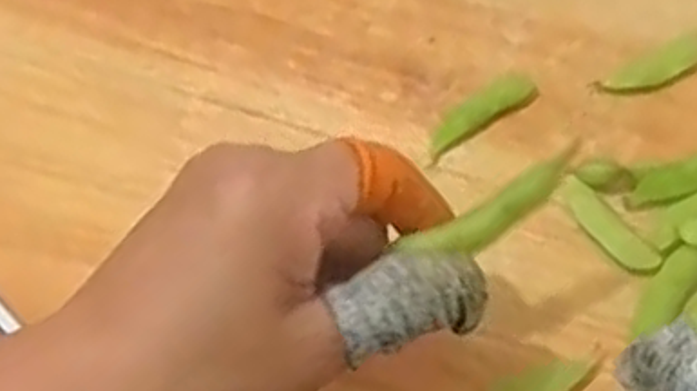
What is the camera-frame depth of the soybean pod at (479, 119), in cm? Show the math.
Edges: (428, 150), (534, 82)
Actual size across the line of sight ≈ 4.6 cm
Size in the image = √((534 − 428)² + (150 − 82)²) = 126 px
Focal length ≈ 1090 px
Distance from the camera = focal length × actual size / size in the image = 1090 × 4.6 / 126 = 39.8 cm
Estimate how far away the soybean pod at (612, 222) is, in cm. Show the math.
Edges: (563, 183), (651, 273)
Actual size across the line of sight ≈ 4.3 cm
Size in the image = √((651 − 563)² + (273 − 183)²) = 126 px
Distance from the camera = focal length × actual size / size in the image = 1090 × 4.3 / 126 = 37.2 cm
